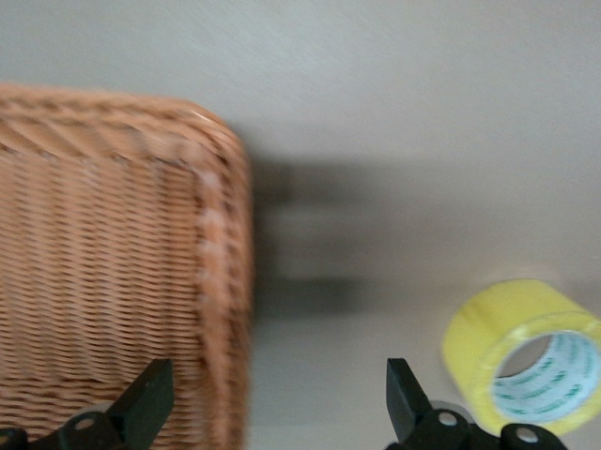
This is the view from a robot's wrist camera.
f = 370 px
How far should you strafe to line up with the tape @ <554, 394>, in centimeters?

Right 21.2 cm.

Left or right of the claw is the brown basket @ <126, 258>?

Left.

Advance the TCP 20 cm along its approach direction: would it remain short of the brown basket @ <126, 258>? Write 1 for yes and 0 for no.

0

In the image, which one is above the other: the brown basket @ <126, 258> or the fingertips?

The brown basket @ <126, 258>.

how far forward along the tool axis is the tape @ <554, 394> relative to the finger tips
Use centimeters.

11.9 cm.

